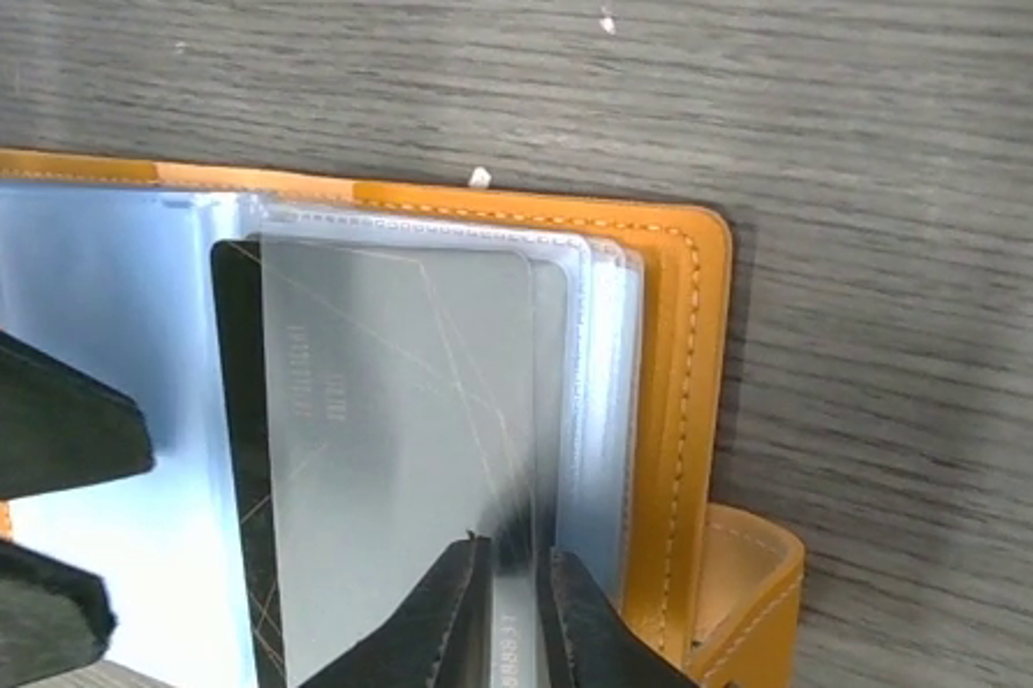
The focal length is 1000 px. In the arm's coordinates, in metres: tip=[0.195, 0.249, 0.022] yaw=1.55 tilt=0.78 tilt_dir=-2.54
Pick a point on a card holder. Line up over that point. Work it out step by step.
Card holder: at (712, 577)
Going straight down, the gripper lands at: (509, 570)
Error right in the image ≈ 0.029 m
Error up in the image ≈ 0.003 m
Image right, in the arm's axes = (cos(yaw), sin(yaw)) = (cos(1.55), sin(1.55)) = (0.021, 1.000)
Image up, in the arm's axes = (-sin(yaw), cos(yaw)) = (-1.000, 0.021)
Move = error right · image right + error up · image up = 0.029 · (0.021, 1.000) + 0.003 · (-1.000, 0.021) = (-0.002, 0.029) m
New position = tip + move = (0.195, 0.249) + (-0.002, 0.029) = (0.193, 0.278) m
Length of the move = √((-0.002)² + 0.029²) = 0.029 m
Lined up to begin with (within 0.02 m)? 0.029 ≥ 0.02, so no
